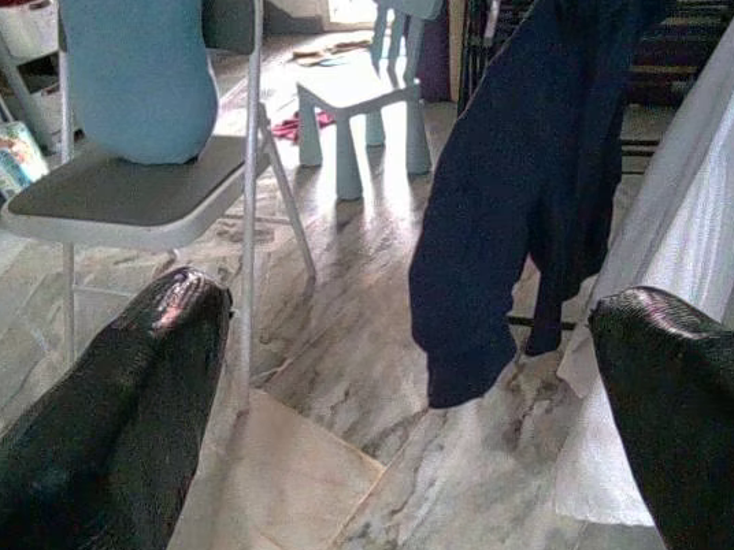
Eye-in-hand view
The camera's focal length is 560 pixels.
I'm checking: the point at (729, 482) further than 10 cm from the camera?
no
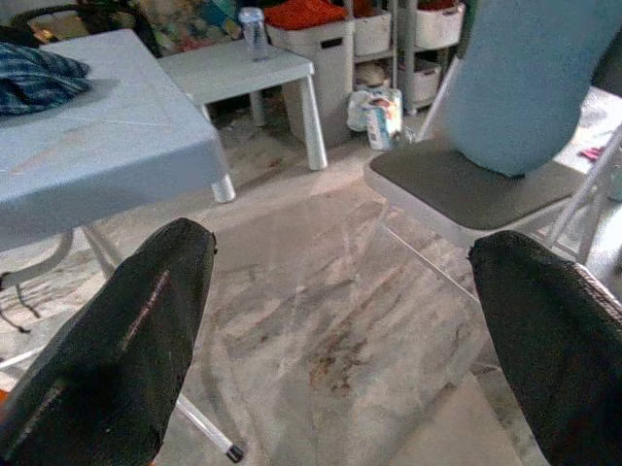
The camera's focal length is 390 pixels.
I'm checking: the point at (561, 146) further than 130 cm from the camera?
no
